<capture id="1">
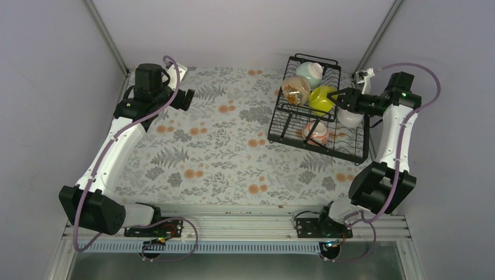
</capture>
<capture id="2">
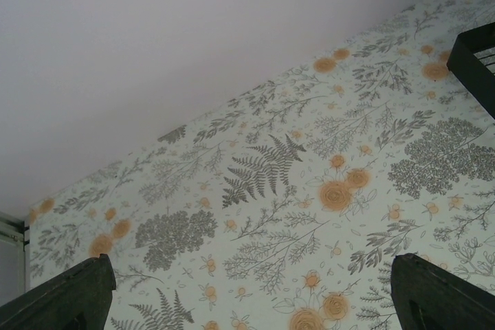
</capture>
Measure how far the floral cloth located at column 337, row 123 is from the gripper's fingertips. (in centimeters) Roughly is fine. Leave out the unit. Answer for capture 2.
42

